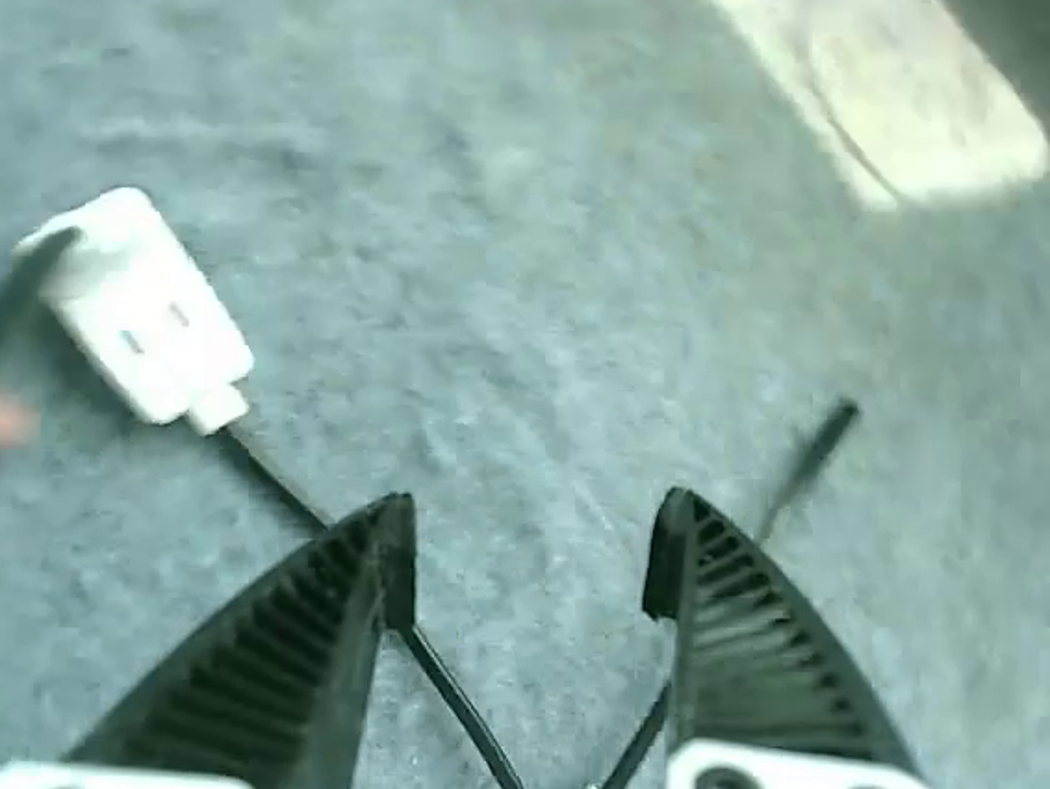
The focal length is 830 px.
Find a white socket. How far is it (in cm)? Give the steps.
Pixel: (141, 309)
Edges: (68, 211), (224, 426)
Apparent size = √((224 − 68)² + (426 − 211)²) = 266 px
True size ≈ 5.9 cm
Distance = focal length × true size / apparent size = 830 × 5.9 / 266 = 18.4 cm
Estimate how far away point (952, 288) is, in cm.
25.5
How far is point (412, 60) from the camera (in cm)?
22.4
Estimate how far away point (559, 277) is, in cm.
22.7
